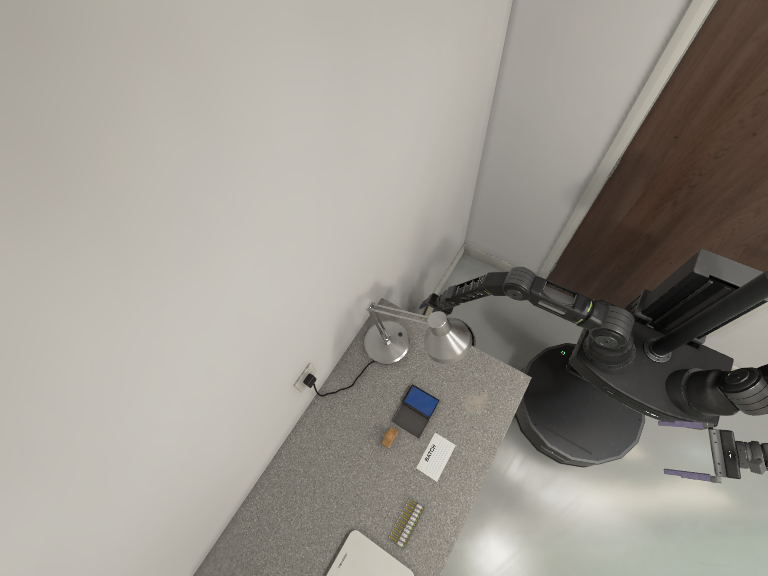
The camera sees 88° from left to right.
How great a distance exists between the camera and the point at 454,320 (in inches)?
43.50

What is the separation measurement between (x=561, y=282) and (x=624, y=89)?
1244 millimetres

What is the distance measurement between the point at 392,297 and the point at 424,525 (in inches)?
33.58

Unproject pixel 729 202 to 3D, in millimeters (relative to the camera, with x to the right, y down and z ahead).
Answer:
(1285, -318, 1485)

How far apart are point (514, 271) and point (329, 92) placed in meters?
0.85

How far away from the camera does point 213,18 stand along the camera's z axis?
475mm

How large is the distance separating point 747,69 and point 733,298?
0.69 metres

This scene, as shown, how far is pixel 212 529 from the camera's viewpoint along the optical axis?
3.823ft

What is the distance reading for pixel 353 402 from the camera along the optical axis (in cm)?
139.2

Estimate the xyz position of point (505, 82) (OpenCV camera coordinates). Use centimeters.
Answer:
(48.3, -81.7, 158.6)

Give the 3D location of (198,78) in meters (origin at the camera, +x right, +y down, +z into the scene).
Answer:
(-0.229, -0.259, 0.493)

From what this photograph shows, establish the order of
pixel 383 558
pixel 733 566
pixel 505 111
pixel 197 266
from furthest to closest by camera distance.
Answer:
1. pixel 733 566
2. pixel 505 111
3. pixel 383 558
4. pixel 197 266

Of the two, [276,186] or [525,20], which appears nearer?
[276,186]

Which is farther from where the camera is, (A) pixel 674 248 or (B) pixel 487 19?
(A) pixel 674 248

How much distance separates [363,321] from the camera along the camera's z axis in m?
1.52

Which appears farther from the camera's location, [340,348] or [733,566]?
[733,566]

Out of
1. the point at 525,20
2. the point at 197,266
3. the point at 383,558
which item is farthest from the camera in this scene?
the point at 525,20

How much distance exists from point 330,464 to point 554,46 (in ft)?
5.29

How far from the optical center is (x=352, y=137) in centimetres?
86.1

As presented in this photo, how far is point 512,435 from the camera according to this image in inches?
84.86

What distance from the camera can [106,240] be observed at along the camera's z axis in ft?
1.59

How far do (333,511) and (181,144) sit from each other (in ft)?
3.77

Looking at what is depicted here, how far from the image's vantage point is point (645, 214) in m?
1.72
